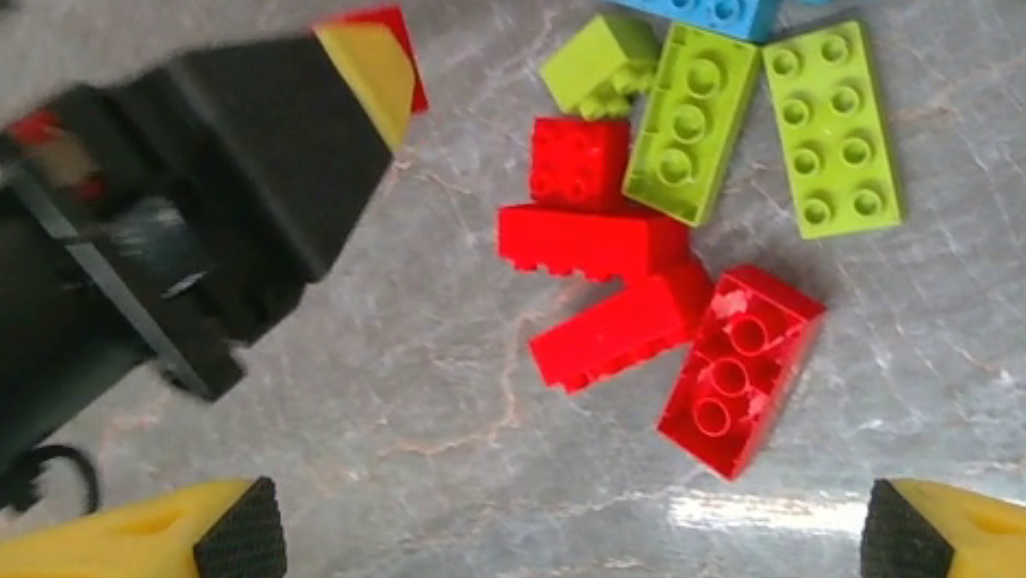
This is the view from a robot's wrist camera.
Q: Estimate depth: the green brick at (831,129).
(a) 37.2 centimeters
(b) 26.5 centimeters
A: b
Q: Next: overall length of the green brick at (831,129).
(a) 6.3 centimeters
(b) 4.0 centimeters
A: a
Q: I'd like to know the width of the green brick at (831,129).
(a) 6.0 centimeters
(b) 3.2 centimeters
(c) 11.4 centimeters
(d) 21.5 centimeters
A: b
